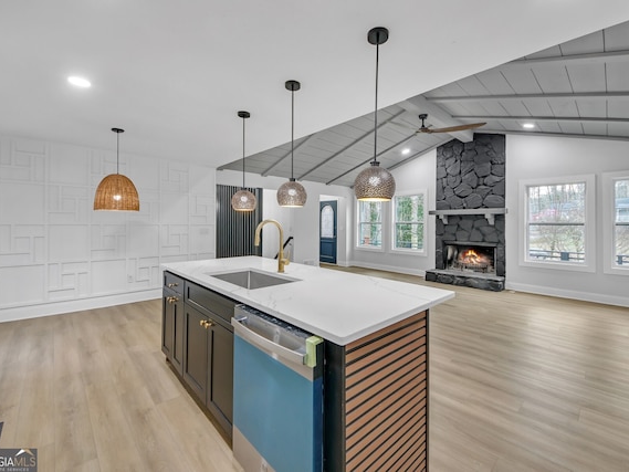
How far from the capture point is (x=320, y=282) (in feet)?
6.88

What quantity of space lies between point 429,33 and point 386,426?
84.8 inches

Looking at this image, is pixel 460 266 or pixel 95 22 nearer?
pixel 95 22

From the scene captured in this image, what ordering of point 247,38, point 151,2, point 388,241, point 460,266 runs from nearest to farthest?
point 151,2, point 247,38, point 460,266, point 388,241

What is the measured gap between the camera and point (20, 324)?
3.91 m

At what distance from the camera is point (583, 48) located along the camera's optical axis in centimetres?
260

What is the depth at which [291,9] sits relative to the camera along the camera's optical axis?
1.59m

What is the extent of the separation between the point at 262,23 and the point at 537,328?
14.4 ft

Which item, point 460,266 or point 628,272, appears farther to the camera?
point 460,266

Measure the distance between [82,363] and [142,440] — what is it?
1505mm

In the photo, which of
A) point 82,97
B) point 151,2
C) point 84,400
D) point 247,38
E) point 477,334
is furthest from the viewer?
point 477,334

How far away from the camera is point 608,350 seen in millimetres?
2999

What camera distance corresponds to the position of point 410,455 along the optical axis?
1.45 m

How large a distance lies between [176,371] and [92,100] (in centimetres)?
260

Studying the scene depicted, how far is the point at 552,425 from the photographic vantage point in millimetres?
1912

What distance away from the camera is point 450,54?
6.51ft

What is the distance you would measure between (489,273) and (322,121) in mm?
5188

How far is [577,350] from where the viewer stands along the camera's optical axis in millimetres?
2998

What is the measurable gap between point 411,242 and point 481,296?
255cm

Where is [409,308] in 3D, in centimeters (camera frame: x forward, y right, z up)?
(141, 46, -35)

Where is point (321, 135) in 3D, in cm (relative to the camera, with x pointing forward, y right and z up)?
(565, 13, 193)

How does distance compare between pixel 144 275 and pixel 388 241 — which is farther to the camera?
pixel 388 241

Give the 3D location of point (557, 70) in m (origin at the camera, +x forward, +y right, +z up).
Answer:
(3.05, 2.57, 1.75)
